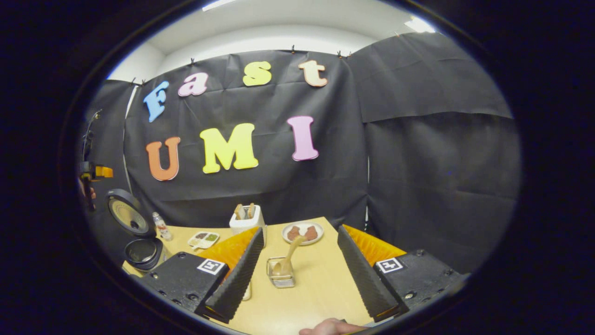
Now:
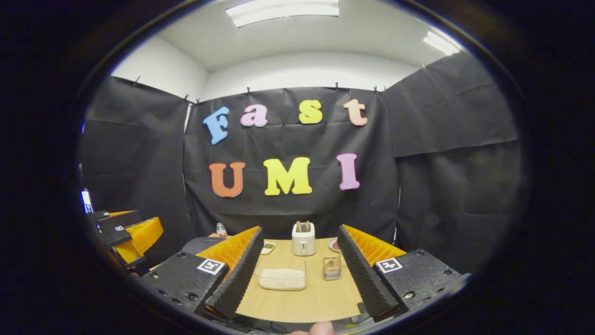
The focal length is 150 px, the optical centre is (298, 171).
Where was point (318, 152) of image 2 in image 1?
[265, 116]
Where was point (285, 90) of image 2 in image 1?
[231, 55]
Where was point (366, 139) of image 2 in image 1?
[325, 102]
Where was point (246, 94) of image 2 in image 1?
[189, 65]
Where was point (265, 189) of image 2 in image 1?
[203, 166]
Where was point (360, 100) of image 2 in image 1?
[319, 61]
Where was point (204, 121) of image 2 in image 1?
[145, 99]
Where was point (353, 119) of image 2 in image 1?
[309, 80]
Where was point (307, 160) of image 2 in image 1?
[250, 126]
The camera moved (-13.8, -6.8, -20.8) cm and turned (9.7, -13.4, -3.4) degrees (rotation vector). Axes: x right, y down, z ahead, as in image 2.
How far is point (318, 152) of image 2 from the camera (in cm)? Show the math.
In image 1: (265, 116)
Lens distortion: too large to triangulate
Depth by eye ≈ 115.2 cm
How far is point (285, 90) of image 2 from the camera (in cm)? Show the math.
In image 1: (231, 55)
Lens distortion: too large to triangulate
Depth by eye ≈ 119.4 cm
